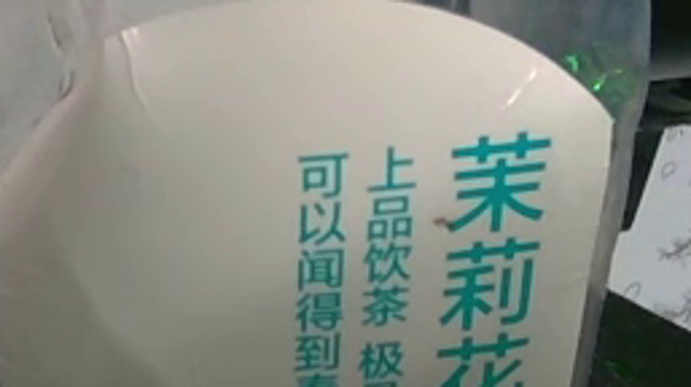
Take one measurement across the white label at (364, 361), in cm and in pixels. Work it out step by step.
Real size ≈ 4.2 cm
Opposite edges: (1, 361), (574, 361)
Size in pixels = 574 − 1 = 573 px
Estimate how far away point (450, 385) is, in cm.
7.5
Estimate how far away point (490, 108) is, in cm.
6.5
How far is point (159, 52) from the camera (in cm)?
6.3
